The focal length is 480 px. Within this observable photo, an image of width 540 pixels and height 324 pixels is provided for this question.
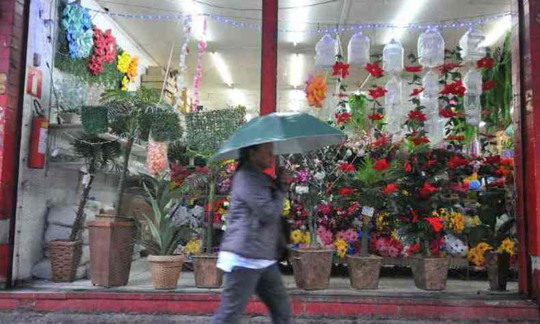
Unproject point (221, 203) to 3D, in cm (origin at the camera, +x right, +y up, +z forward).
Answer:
(-57, -49, 562)

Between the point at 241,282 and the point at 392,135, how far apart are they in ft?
12.4

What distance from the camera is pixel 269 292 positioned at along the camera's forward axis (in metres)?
2.69

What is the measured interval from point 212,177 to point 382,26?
4276 millimetres

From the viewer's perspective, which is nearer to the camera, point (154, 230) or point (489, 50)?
point (154, 230)

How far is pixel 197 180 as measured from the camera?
509cm

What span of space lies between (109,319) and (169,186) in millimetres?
1406

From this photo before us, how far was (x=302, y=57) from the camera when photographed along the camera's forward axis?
9602mm

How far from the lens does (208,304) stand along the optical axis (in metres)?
4.47

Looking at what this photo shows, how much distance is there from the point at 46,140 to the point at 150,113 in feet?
3.89

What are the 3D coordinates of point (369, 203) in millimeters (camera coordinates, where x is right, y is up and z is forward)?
(1017, -423, 4898)

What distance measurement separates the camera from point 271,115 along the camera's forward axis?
279 cm

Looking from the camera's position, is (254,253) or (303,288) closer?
(254,253)

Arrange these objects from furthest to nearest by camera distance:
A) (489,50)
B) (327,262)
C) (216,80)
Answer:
(216,80), (489,50), (327,262)

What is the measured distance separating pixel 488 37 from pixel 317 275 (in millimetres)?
6078

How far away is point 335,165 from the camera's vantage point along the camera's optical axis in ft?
17.1

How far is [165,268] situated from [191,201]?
134 cm

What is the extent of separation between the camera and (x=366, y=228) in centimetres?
488

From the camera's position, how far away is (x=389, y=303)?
4387mm

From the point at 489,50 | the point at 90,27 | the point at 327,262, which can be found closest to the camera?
the point at 327,262

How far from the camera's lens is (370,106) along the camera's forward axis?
22.9 ft

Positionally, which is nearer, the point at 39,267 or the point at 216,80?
the point at 39,267

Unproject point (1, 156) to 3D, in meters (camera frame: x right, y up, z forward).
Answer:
(-2.56, 0.06, 4.57)
